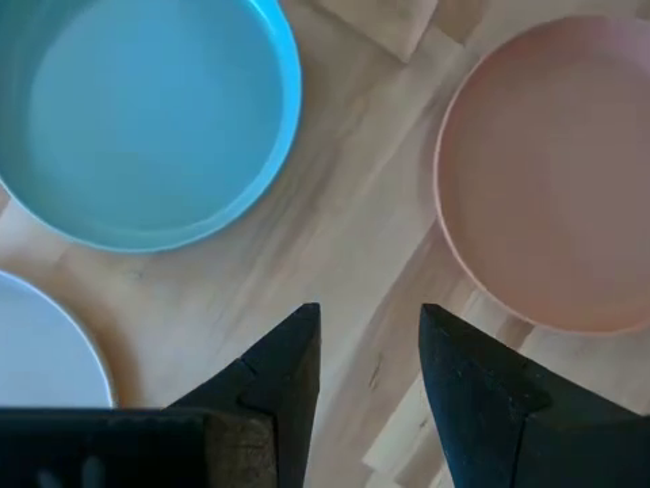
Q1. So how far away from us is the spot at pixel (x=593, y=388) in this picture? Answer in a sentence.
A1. It's 267 mm away.

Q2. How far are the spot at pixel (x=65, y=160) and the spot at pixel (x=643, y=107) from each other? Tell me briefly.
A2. Roughly 357 mm in a straight line.

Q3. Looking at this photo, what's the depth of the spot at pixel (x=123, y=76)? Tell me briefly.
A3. Approximately 269 mm.

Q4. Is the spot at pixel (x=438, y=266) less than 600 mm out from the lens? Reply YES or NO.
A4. YES

